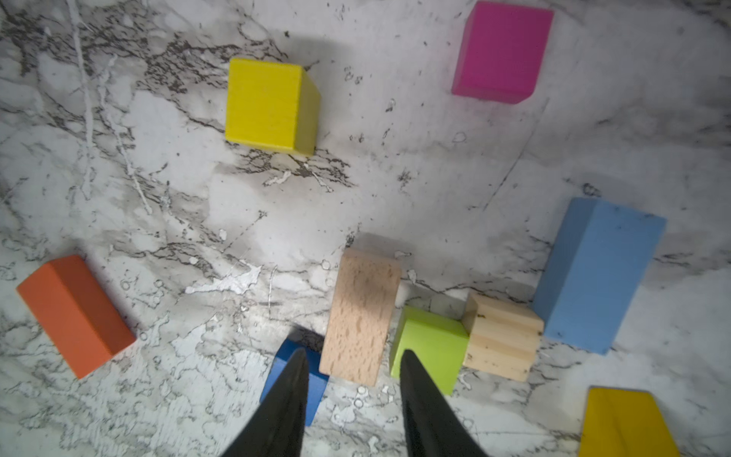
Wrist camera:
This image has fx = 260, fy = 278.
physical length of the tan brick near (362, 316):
6 cm
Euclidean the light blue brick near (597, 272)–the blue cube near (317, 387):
14 cm
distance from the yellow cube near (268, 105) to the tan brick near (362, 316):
10 cm
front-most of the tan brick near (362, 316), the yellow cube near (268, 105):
the yellow cube
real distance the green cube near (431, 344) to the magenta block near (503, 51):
12 cm
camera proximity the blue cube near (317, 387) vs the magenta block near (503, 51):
the magenta block
